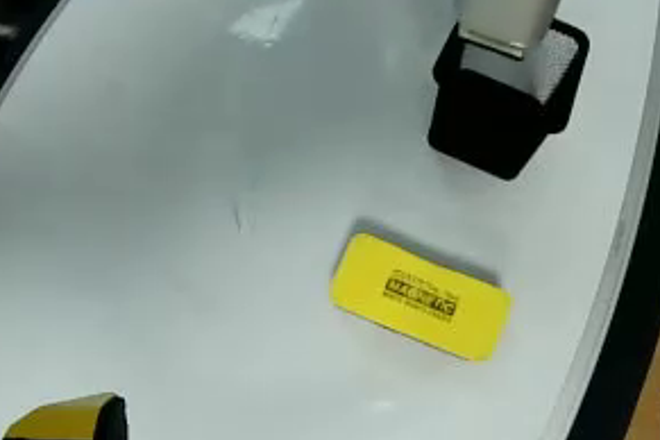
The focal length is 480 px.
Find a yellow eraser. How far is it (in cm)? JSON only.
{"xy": [452, 311], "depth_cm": 28.8}
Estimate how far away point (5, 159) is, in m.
0.34
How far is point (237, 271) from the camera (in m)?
0.32
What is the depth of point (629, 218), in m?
0.34
